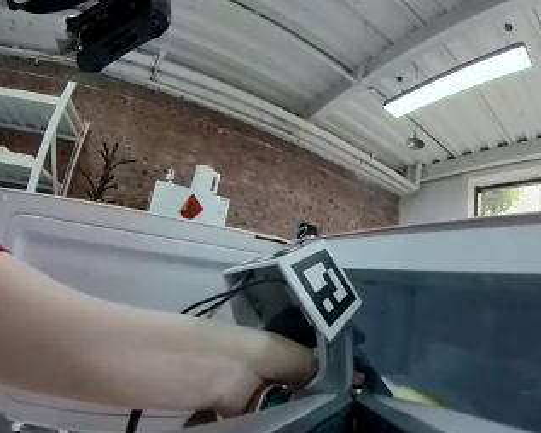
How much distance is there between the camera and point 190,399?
131 mm

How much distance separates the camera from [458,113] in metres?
2.07

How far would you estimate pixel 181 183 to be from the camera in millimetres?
2394

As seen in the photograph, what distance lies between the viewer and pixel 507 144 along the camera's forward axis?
6.888 ft

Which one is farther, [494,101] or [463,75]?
[494,101]

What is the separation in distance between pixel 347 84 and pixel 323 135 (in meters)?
0.59

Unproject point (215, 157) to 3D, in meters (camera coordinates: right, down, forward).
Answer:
(-0.521, -0.556, 2.547)

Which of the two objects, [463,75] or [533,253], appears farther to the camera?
[463,75]

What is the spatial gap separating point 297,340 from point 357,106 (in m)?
2.77

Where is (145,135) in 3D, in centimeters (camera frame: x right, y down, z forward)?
(-110.8, -72.0, 231.5)

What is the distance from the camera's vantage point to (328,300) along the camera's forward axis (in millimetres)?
171

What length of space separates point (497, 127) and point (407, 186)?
1.39 m

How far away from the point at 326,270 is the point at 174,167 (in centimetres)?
242.2

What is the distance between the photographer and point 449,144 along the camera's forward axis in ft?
8.36

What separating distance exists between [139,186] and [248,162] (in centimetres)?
102.4

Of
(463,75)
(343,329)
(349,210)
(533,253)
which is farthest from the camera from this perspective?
(349,210)

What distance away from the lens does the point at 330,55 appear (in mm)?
2011

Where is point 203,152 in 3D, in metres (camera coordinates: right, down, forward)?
(-0.626, -0.596, 2.508)

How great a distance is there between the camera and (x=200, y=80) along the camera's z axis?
215.9 centimetres

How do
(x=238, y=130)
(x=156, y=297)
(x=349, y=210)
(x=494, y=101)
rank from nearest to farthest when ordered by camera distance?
(x=156, y=297) → (x=494, y=101) → (x=238, y=130) → (x=349, y=210)

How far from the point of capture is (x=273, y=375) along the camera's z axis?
151mm

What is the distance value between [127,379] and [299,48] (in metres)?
2.46

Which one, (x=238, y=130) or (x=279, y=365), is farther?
(x=238, y=130)
